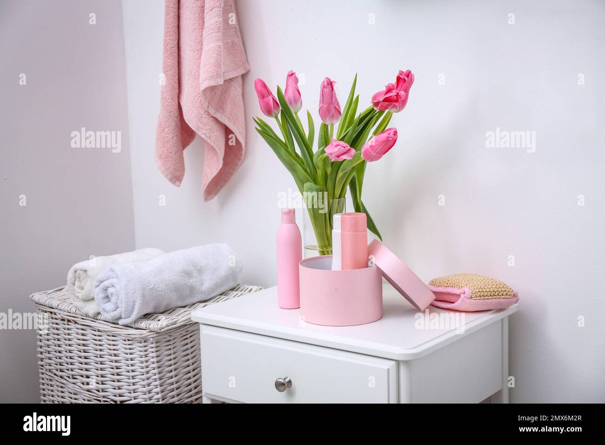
Operator: How far do you reckon the pink round gift box near (339, 293) is from the wicker basket near (119, 353)?
A. 0.59 m
B. 0.30 m
Robot: A
Operator: How far do you reckon the white rolled towel near (165, 282) is from the bouquet of pink tulips near (332, 146)?
A. 1.13 m
B. 2.45 m
C. 0.53 m
D. 0.24 m
Robot: C
Operator: How far do you reckon point (115, 335) is from the pink washcloth near (472, 292)?
A. 7.59 m
B. 3.58 m
C. 0.80 m
D. 1.69 m
Robot: C
Operator: How far do you reckon point (391, 67) is from point (403, 228)?
A. 0.36 m
B. 0.18 m
Robot: A
Operator: How far from the camera would you say the wicker basket near (119, 353) is?
A. 6.67 m
B. 1.84 m
C. 3.50 m
D. 0.97 m
Robot: B
Operator: Guess how far the pink round gift box near (339, 293) is from the lens.
A. 1.54 m
B. 0.35 m
C. 0.73 m
Robot: A
